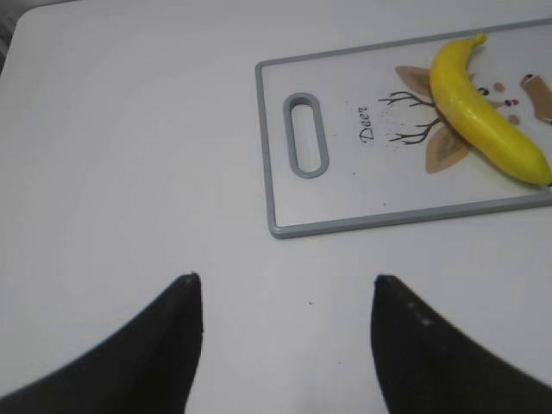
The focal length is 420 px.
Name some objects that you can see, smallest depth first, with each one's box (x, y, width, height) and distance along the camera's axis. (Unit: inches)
- white cutting board: [257, 21, 295, 216], 16.3 in
- yellow banana: [430, 34, 122, 151], 16.3 in

